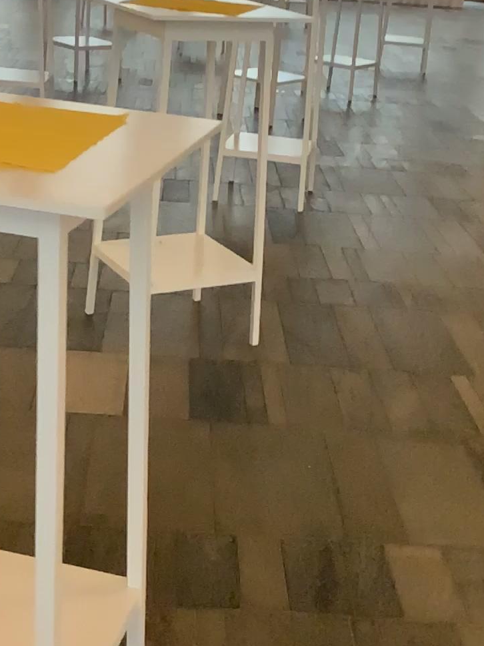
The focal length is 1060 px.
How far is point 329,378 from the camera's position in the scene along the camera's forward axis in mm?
3669

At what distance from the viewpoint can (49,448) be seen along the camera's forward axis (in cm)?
155

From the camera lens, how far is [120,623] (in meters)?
1.96

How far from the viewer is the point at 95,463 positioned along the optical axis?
293 centimetres

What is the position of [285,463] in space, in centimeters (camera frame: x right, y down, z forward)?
(12, 40, 311)

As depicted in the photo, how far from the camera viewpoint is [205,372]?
358 cm

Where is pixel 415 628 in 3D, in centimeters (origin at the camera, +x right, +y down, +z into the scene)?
(39, 69, 248)

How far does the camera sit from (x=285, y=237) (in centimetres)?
496

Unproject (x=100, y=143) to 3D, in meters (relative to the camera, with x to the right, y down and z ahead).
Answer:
(-0.21, -0.26, 1.52)

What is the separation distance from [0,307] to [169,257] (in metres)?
0.71

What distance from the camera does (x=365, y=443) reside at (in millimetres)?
3270

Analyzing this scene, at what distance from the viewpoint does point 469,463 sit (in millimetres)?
3216

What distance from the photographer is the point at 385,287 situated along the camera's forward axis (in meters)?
4.51
